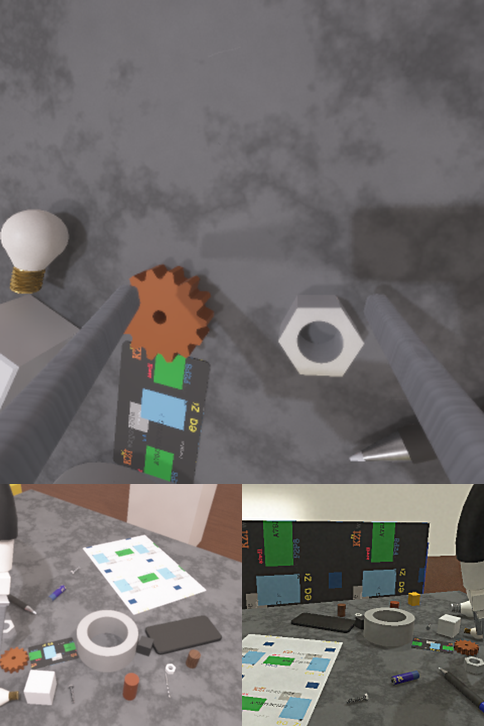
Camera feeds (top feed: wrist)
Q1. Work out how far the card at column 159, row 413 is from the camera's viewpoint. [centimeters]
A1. I'd estimate 16.1 centimeters.

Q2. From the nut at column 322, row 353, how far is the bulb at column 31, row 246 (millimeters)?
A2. Close to 149 millimeters.

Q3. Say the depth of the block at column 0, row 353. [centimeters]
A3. Approximately 12.8 centimeters.

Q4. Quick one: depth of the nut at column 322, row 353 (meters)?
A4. Estimated at 0.127 meters.

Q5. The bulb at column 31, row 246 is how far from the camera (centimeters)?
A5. 13.3 centimeters from the camera.

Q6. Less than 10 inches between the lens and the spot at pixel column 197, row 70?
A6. Yes

